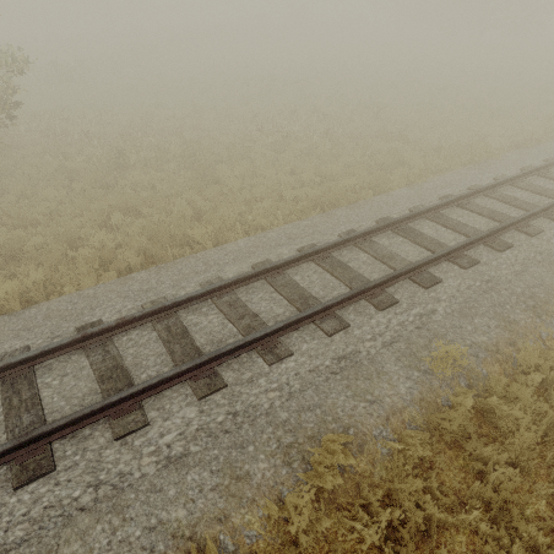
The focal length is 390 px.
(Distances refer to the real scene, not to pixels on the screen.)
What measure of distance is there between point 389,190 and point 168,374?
28.3 ft

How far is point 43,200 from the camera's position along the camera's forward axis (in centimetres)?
1229

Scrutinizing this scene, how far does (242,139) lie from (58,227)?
8.18 metres

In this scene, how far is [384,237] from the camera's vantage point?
8531 mm

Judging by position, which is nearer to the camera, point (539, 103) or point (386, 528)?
point (386, 528)

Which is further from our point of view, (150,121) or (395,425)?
(150,121)

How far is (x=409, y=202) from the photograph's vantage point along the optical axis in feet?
32.9

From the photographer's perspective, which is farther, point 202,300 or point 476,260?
point 476,260

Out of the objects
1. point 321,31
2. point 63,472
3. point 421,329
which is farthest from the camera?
point 321,31

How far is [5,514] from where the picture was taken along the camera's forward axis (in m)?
3.99

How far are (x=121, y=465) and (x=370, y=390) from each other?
327 centimetres

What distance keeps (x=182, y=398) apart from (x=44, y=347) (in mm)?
2293

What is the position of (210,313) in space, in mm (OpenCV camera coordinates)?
(-1107, 644, 6639)

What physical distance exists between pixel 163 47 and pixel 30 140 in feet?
93.0

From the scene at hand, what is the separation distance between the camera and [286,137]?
15.3 metres

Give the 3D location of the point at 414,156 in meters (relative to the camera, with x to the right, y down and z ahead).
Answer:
(4.59, -3.90, 13.30)

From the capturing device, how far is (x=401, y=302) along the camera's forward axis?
660 centimetres

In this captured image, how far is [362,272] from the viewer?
7.43m

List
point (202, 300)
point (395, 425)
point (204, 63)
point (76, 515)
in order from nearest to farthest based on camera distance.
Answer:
point (76, 515) < point (395, 425) < point (202, 300) < point (204, 63)

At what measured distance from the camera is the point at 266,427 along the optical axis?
484 cm

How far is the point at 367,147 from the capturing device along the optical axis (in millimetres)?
14731

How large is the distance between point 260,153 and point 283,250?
295 inches
